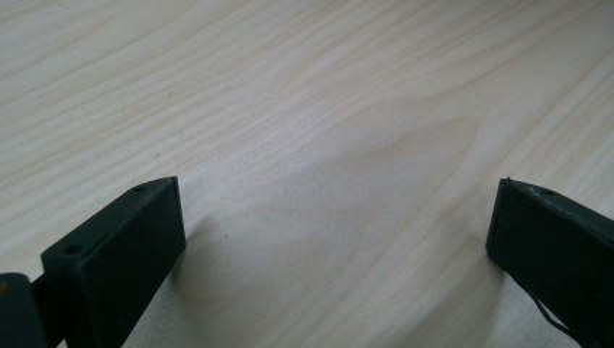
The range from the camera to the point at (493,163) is 111 millimetres.
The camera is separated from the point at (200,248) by 99 millimetres.
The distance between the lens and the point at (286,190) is 108 millimetres.
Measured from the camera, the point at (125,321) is 63 millimetres away.
